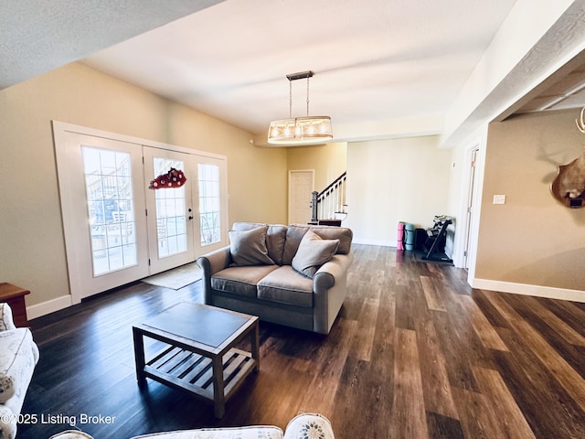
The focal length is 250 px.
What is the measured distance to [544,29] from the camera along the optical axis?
154 cm

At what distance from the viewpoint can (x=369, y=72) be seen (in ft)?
10.1

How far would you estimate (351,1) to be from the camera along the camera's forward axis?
1911 mm

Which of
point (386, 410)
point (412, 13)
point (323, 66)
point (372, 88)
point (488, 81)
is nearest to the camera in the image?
point (386, 410)

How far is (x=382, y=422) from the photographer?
1451mm

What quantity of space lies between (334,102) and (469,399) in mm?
4048

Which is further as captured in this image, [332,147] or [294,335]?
[332,147]

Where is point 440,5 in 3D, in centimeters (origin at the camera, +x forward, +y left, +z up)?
(195, -117, 169)

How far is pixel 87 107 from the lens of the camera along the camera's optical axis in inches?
116

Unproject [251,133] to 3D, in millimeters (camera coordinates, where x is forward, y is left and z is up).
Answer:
(6125, 1011, 2146)

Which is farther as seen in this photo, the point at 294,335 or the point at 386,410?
the point at 294,335

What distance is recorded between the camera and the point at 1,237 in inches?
93.0

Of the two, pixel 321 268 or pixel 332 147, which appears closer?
pixel 321 268

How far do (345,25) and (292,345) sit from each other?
9.48 feet

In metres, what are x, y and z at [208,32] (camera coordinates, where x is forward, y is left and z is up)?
(2.28, 0.77, 1.73)

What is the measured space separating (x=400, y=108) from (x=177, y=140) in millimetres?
3909

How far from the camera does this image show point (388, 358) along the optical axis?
2.01 m

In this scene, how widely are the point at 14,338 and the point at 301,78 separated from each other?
3501 millimetres

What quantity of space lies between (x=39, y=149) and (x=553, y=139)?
5.90 metres

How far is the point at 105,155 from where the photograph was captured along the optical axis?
125 inches

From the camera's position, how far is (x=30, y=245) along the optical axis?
8.41 feet

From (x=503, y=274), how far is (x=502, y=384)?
86.2 inches

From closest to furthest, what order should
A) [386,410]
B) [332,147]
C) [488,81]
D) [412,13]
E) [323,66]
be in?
[386,410], [412,13], [488,81], [323,66], [332,147]
